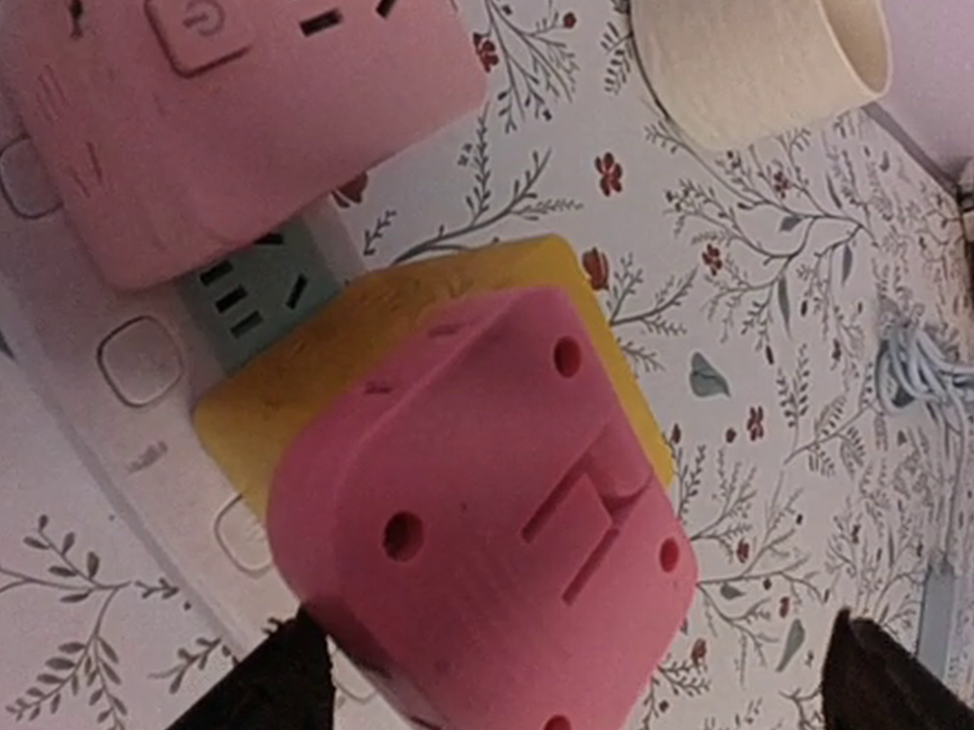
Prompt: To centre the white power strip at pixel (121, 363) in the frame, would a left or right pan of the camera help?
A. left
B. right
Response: A

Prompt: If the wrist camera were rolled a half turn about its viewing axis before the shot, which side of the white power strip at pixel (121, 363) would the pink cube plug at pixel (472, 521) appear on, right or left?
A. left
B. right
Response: A

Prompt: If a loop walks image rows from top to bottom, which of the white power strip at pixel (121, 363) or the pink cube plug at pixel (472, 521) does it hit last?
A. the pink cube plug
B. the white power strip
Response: A

